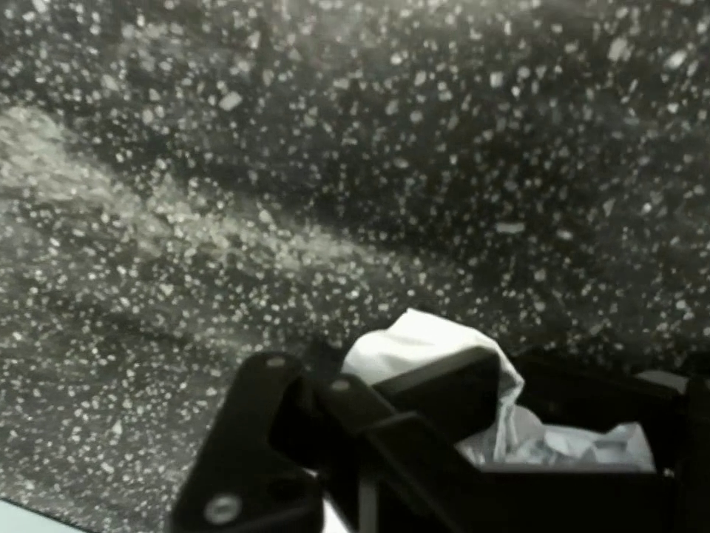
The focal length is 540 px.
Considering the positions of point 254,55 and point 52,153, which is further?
point 52,153

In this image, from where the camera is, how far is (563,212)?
0.406ft

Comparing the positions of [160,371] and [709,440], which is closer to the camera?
[709,440]

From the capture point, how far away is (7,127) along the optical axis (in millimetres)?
147

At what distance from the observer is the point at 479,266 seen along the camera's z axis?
0.133m

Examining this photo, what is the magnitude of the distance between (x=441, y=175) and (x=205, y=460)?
0.078 metres

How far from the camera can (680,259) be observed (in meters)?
0.122

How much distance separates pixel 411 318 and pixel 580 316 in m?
0.043

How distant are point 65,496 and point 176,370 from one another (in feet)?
0.257

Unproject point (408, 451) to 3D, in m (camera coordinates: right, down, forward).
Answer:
(0.009, 0.030, 0.086)

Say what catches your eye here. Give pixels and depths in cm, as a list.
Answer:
- crumpled paper (519, 437): 13.4 cm

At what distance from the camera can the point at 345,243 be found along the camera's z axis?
0.456 feet

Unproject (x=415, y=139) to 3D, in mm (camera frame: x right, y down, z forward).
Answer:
(14, -29, 125)

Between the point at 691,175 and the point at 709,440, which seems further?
the point at 691,175

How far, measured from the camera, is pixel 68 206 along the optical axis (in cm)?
15.2

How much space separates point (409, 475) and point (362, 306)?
0.067m

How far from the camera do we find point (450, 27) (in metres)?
0.114

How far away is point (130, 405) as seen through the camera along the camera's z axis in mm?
177
